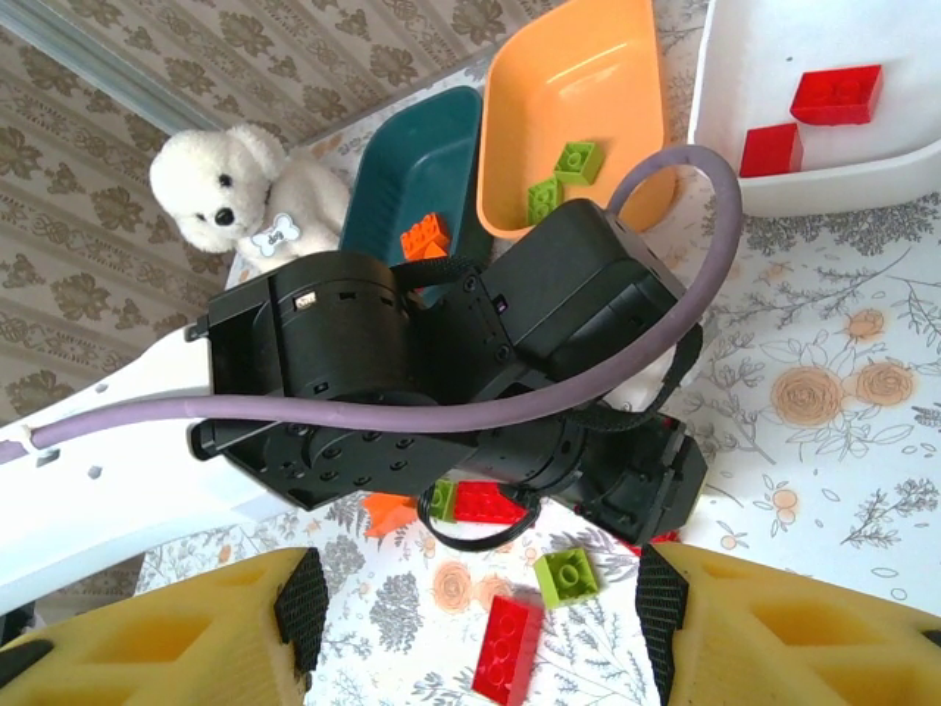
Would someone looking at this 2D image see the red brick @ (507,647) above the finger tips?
no
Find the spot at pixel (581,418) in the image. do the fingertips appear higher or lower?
lower
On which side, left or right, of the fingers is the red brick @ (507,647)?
right
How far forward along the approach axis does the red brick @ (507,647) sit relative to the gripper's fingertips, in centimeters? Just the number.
19.6
